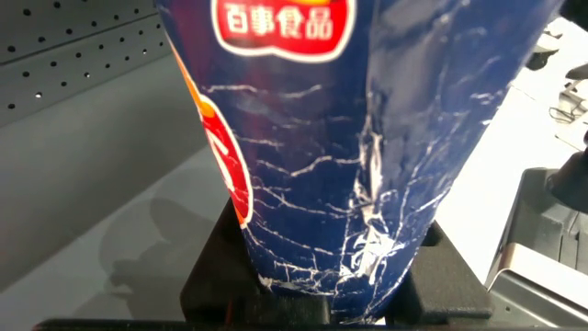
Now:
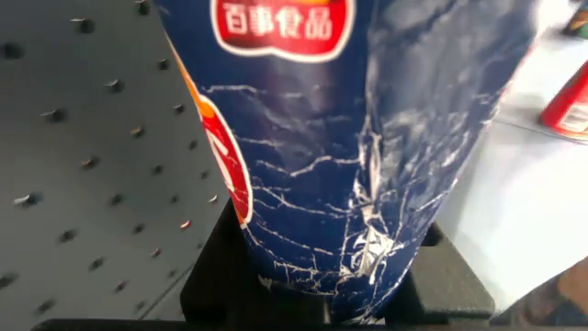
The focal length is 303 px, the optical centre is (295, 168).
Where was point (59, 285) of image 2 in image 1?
out of view
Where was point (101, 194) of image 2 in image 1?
out of view
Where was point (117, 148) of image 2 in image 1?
out of view
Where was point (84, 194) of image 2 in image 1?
out of view
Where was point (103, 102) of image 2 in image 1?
out of view
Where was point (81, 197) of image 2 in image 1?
out of view
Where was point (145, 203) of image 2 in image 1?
out of view
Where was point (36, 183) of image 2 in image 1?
out of view
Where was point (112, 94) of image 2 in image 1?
out of view
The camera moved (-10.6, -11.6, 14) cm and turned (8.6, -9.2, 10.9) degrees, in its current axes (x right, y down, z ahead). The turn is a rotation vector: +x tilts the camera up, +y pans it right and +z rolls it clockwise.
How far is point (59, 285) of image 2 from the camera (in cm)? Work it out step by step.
Match in image 1: out of view, so can't triangulate
Depth by eye: about 13.4 cm
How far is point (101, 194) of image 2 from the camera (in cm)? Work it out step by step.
Match in image 1: out of view, so can't triangulate
Depth by eye: about 13.6 cm
